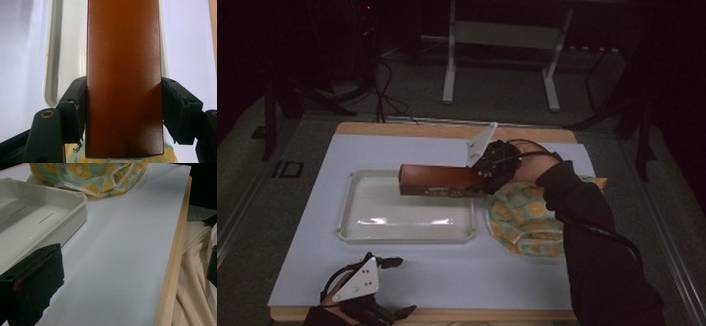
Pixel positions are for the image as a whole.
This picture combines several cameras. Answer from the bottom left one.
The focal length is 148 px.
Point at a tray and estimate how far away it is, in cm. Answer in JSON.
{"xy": [45, 210], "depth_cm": 27.1}
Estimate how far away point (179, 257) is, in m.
0.21
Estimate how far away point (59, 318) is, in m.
0.14
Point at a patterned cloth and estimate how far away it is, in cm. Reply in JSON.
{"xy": [89, 174], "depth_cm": 31.1}
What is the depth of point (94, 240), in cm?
22.2
